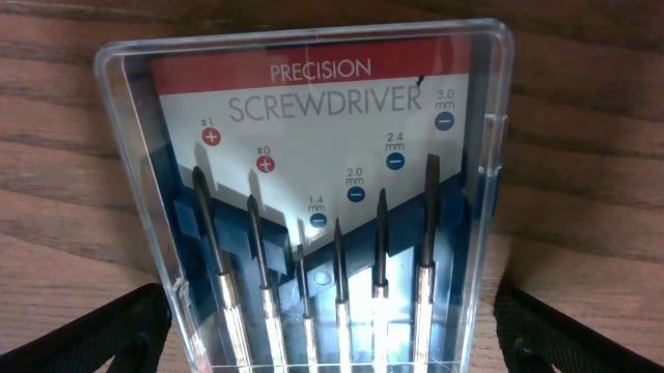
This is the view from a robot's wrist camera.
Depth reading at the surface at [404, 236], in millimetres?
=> That's 79 millimetres.
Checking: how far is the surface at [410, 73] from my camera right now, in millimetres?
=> Close to 69 millimetres.
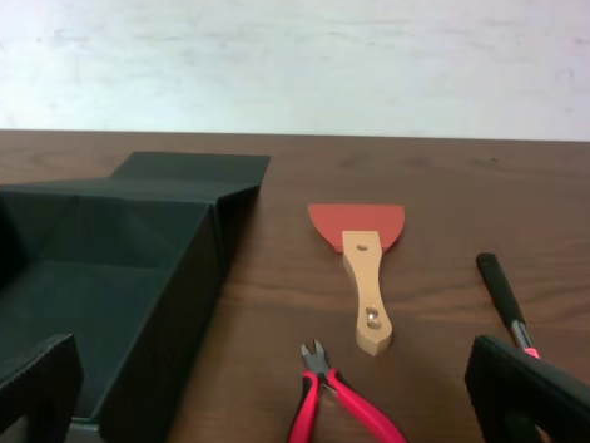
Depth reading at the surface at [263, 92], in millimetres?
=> That's 576 millimetres.
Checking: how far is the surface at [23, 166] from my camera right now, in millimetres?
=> Close to 542 millimetres.
